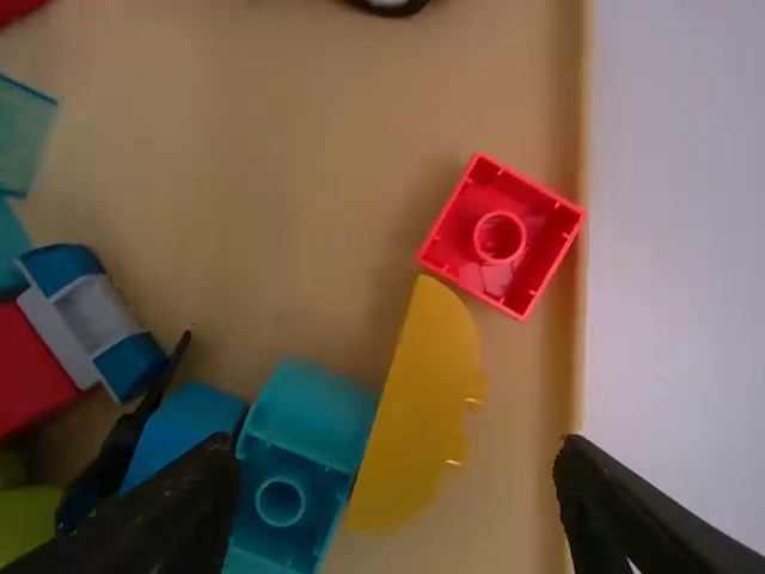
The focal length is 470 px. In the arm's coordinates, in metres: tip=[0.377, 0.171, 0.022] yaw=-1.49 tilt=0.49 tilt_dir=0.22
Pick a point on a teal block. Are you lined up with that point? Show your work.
Teal block: pixel (306, 447)
Where the gripper would land: (400, 438)
Offset right in the image ~ -0.024 m
Offset up in the image ~ -0.005 m
Image right, in the arm's axes = (cos(yaw), sin(yaw)) = (cos(-1.49), sin(-1.49)) = (0.081, -0.997)
Image up, in the arm's axes = (-sin(yaw), cos(yaw)) = (0.997, 0.081)
Move = offset right * image right + offset up * image up = -0.024 * (0.081, -0.997) + (-0.005) * (0.997, 0.081) = (-0.007, 0.024) m
Target = tip + move = (0.377, 0.171) + (-0.007, 0.024) = (0.370, 0.195) m
Distance to move = sqrt((-0.007)**2 + 0.024**2) = 0.025 m
Lined up (within 0.02 m)? 0.025 >= 0.02, so no
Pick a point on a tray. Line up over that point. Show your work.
Tray: pixel (298, 156)
Where the gripper would land: (400, 438)
Offset right in the image ~ -0.031 m
Offset up in the image ~ 0.077 m
Image right, in the arm's axes = (cos(yaw), sin(yaw)) = (cos(-1.49), sin(-1.49)) = (0.081, -0.997)
Image up, in the arm's axes = (-sin(yaw), cos(yaw)) = (0.997, 0.081)
Move = offset right * image right + offset up * image up = -0.031 * (0.081, -0.997) + 0.077 * (0.997, 0.081) = (0.074, 0.037) m
Target = tip + move = (0.377, 0.171) + (0.074, 0.037) = (0.451, 0.208) m
Distance to move = sqrt(0.074**2 + 0.037**2) = 0.083 m
Lined up already (within 0.02 m)? 0.083 >= 0.02, so no
